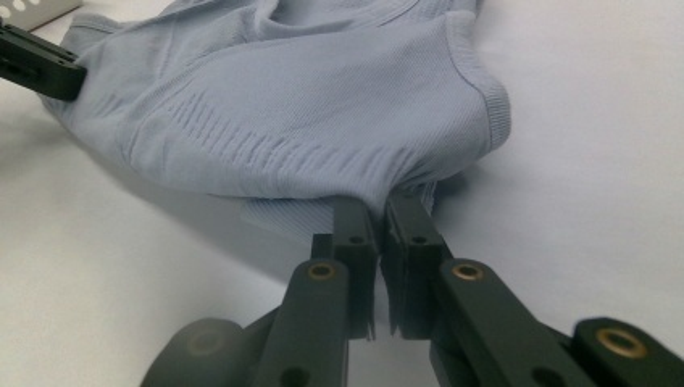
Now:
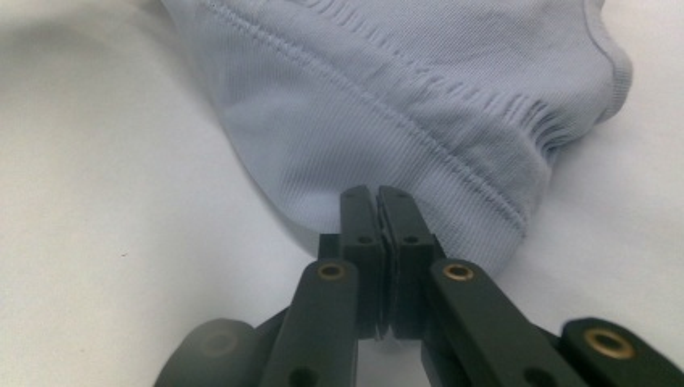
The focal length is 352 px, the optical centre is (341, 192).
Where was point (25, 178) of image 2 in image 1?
out of view
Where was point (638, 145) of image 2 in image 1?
[550, 178]
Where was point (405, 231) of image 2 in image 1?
on the gripper
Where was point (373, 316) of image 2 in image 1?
on the gripper
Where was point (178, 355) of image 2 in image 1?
on the gripper
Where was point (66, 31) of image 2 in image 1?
out of view
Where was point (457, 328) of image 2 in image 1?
on the gripper
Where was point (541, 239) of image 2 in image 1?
hidden
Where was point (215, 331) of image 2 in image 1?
on the gripper
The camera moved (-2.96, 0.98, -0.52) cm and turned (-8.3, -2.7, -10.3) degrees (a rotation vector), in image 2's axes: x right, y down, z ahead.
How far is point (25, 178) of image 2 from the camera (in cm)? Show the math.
In image 1: out of view, so can't triangulate
Estimated depth ≈ 16.7 cm
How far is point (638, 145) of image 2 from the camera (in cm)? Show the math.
In image 1: (550, 178)
Lens distortion: small
With the camera's turn undone = (550, 178) rotated by (8.3, 2.7, 10.3) degrees = (579, 166)
Shift in x = 579 − 638 = -59 px
Pixels from centre = 579 − 341 = 238 px
Depth = (focal length × move right − pixels from centre × move ahead) / shift = (352 × (-2.96) − 238 × (-0.52)) / (-59) = (-1041.92 − (-123.76)) / (-59) = -918.16 / (-59) = 15.6 cm
